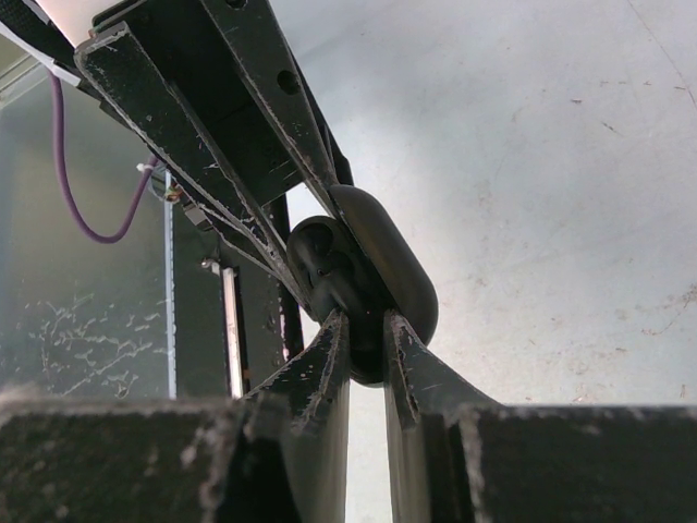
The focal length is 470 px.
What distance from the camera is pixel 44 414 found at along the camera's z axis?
0.036 meters

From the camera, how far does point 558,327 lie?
0.294m

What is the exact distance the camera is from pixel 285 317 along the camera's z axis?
391mm

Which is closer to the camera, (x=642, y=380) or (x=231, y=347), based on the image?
(x=642, y=380)

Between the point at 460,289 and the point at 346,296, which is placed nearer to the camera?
the point at 346,296

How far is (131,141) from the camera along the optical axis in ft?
1.821

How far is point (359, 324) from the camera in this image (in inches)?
5.68

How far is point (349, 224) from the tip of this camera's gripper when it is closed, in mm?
32

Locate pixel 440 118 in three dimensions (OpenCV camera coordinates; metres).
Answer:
(0.074, -0.115, 0.374)

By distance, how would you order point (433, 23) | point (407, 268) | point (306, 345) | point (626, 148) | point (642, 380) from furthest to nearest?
1. point (433, 23)
2. point (306, 345)
3. point (626, 148)
4. point (642, 380)
5. point (407, 268)

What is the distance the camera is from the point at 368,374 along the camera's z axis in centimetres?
14.3

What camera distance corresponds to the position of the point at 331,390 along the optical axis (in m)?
0.086

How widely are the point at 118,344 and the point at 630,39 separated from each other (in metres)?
0.512

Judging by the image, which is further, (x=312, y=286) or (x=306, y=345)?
(x=306, y=345)

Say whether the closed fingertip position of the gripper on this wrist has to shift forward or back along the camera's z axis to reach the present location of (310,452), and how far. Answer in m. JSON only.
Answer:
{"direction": "back", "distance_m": 0.090}

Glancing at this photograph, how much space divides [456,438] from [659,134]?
13.22 inches

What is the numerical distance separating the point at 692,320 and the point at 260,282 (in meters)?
0.315

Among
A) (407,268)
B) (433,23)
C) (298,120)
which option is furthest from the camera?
(433,23)

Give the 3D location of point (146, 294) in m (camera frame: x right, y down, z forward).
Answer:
(-0.199, 0.033, 0.472)

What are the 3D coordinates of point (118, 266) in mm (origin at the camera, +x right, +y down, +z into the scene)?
(-243, 5, 506)

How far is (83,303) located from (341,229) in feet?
1.511

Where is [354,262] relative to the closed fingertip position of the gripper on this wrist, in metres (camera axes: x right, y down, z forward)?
(-0.004, -0.018, 0.004)

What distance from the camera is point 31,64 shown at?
0.727m

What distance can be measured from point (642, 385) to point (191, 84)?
28.4 cm

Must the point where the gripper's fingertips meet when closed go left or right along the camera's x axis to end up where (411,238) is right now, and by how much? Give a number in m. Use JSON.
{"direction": "right", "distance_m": 0.042}

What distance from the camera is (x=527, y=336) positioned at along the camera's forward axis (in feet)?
0.987

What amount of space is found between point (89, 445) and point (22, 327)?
0.640 metres
